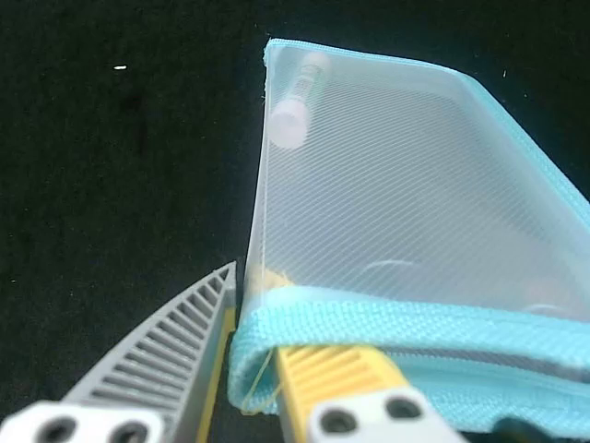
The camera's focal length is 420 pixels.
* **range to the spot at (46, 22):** 27.1 cm.
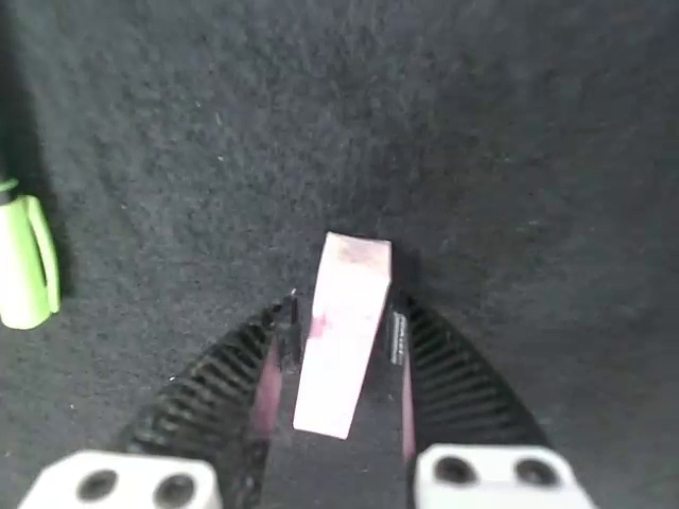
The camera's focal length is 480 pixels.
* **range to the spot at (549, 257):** 11.3 cm.
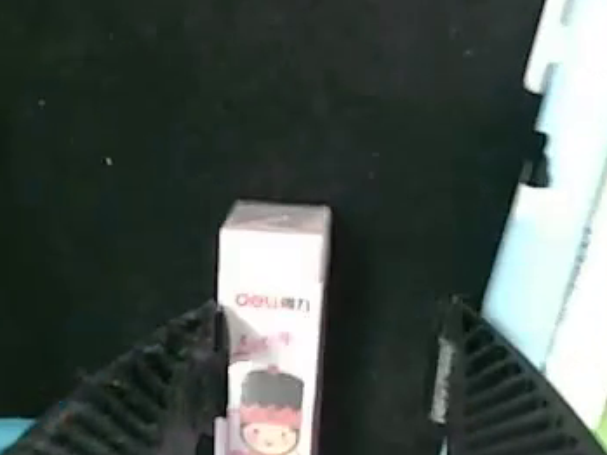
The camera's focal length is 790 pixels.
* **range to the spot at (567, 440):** 9.9 cm.
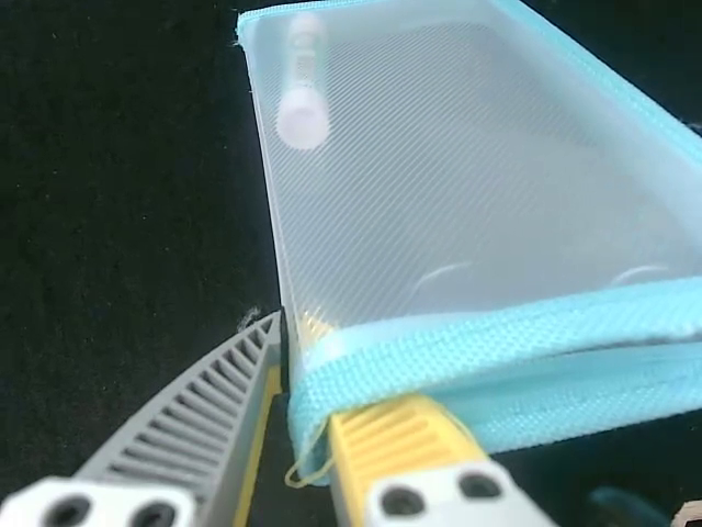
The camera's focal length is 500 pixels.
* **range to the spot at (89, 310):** 25.4 cm.
